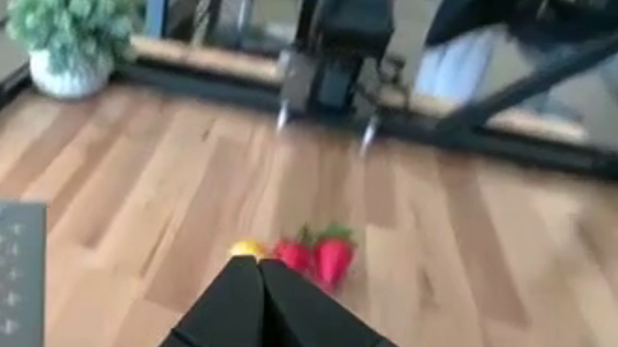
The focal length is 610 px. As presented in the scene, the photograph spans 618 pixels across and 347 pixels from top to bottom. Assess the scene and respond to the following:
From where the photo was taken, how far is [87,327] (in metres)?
0.402

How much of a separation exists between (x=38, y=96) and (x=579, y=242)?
0.610 m

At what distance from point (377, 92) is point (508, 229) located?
0.259 metres

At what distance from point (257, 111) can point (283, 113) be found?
0.035 meters

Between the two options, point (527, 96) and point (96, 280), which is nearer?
point (96, 280)

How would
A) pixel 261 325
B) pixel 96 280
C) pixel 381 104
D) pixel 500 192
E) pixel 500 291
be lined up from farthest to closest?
pixel 381 104, pixel 500 192, pixel 500 291, pixel 96 280, pixel 261 325

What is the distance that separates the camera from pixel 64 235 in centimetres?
48.1

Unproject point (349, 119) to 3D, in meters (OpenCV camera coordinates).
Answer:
(0.046, -0.067, 0.771)

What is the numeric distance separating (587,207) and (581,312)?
0.212 metres

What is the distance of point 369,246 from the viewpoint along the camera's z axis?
0.572 meters

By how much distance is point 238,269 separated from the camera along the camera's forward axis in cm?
9.9

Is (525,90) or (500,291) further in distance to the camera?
(525,90)

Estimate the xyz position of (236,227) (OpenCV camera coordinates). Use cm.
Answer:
(-6.6, 4.9, 54.7)

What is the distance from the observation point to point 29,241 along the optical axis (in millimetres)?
264

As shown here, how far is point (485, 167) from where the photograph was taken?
77.1cm

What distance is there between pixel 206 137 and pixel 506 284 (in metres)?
0.339

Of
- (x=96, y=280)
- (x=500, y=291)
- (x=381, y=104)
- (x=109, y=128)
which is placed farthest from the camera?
(x=381, y=104)

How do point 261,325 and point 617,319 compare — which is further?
point 617,319

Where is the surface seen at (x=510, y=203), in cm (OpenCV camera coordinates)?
(21.3, 3.3, 70.2)

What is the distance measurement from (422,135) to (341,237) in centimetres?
29.4

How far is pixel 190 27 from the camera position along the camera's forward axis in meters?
2.372

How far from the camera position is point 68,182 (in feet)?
1.795

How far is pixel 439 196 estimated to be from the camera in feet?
2.246
